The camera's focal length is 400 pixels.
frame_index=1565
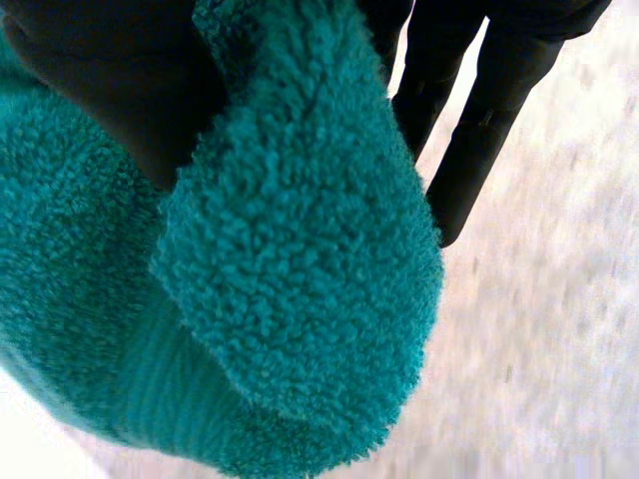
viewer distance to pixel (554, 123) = 55.0 cm
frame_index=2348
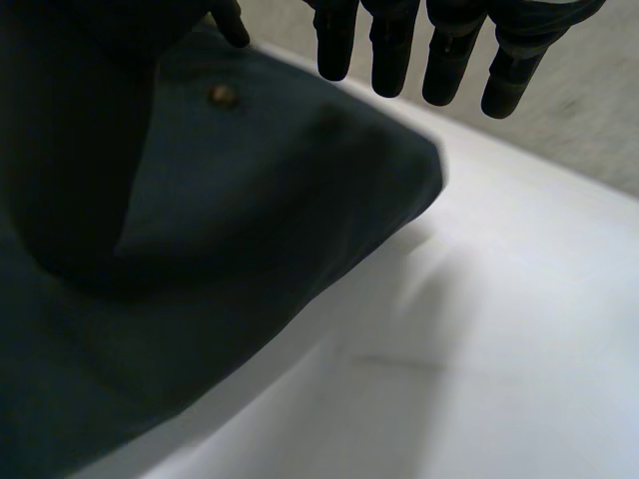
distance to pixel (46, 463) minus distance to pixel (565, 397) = -6.9 cm
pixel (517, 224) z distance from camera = 32.8 cm
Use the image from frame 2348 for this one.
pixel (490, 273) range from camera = 25.0 cm
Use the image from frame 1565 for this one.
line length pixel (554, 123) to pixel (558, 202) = 11.8 cm
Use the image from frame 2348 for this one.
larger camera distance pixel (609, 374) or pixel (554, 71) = pixel (554, 71)
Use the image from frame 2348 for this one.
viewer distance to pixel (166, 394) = 12.9 cm
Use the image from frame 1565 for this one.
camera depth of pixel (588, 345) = 47.6 cm
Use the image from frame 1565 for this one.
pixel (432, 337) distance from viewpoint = 47.6 cm
